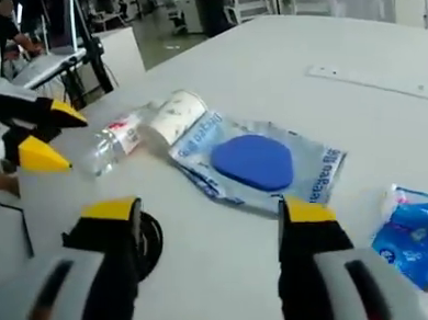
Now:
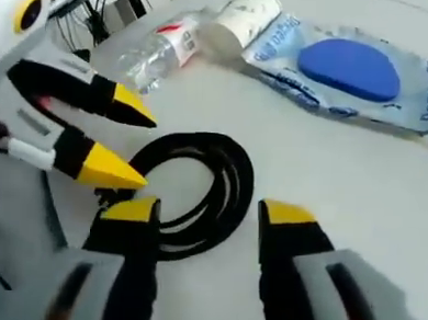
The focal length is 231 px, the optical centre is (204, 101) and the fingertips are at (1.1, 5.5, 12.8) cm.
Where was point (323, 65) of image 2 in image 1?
[228, 161]
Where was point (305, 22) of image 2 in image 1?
[226, 118]
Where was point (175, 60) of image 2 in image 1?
[121, 151]
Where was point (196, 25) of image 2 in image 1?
[139, 123]
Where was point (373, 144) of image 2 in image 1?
[256, 228]
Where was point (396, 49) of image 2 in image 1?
[302, 140]
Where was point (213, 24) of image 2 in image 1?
[148, 126]
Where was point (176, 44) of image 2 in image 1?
[121, 139]
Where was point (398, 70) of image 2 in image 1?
[296, 162]
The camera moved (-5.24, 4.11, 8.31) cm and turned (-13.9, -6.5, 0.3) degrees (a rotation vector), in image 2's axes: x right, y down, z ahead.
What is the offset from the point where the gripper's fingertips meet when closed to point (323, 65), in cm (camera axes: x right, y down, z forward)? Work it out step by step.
Match in image 1: (228, 161)
Lens distortion: too large to triangulate
Estimated depth ≈ 20.1 cm
Right of the camera ≈ 11.5 cm
Down from the camera ≈ -3.5 cm
From the fingertips = (right, down, depth) − fingertips = (11.5, -3.5, 20.1) − (1.1, 5.5, 12.8) = (10.4, -9.0, 7.3) cm
Between the fingers? no
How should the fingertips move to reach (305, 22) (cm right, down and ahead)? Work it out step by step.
Match in image 1: (226, 118)
Lens distortion: too large to triangulate
Estimated depth ≈ 25.8 cm
Right of the camera ≈ 12.7 cm
Down from the camera ≈ -9.9 cm
From the fingertips = (right, down, depth) − fingertips = (12.7, -9.9, 25.8) − (1.1, 5.5, 12.8) = (11.6, -15.4, 13.0) cm
Between the fingers? no
